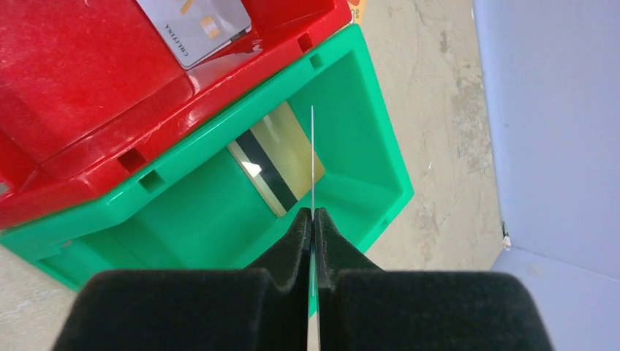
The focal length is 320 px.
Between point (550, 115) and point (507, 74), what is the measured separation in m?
0.078

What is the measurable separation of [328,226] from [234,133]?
54mm

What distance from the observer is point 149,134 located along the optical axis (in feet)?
0.364

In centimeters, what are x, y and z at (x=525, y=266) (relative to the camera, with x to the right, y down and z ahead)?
(37.7, 15.4, 56.7)

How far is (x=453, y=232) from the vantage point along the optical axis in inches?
17.24

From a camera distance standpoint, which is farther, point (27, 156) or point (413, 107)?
point (413, 107)

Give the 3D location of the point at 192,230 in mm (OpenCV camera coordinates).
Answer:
(-79, 32, 204)

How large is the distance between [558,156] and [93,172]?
53.4cm

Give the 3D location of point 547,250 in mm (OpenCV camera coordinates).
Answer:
(406, 122, 551)

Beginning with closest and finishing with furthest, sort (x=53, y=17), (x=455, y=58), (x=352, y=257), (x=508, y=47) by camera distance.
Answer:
1. (x=352, y=257)
2. (x=53, y=17)
3. (x=455, y=58)
4. (x=508, y=47)

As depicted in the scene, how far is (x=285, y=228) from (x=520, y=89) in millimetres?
383

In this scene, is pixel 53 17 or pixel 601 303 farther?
pixel 601 303

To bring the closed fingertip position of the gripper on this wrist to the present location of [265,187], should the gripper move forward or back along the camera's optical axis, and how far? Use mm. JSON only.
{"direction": "forward", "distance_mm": 79}

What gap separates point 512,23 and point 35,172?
474mm

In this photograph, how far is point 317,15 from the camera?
5.93 inches

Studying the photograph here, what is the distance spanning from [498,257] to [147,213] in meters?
0.624

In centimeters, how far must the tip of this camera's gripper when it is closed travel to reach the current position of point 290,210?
9.8

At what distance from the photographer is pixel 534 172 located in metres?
0.481

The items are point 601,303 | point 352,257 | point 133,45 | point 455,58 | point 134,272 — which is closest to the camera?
point 134,272

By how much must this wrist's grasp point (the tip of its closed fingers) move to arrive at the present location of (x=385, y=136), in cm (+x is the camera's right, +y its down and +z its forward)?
(4.3, -4.2, 3.9)

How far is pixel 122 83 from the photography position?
0.165 m

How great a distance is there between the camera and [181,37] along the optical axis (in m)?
0.175

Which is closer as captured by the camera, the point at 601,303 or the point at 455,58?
the point at 455,58

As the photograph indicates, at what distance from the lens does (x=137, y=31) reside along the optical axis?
6.50 inches

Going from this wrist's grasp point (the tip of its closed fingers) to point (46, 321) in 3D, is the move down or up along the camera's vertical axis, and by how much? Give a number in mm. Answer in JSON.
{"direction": "down", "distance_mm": 60}

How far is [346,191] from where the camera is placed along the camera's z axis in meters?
0.239

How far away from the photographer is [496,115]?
464 mm
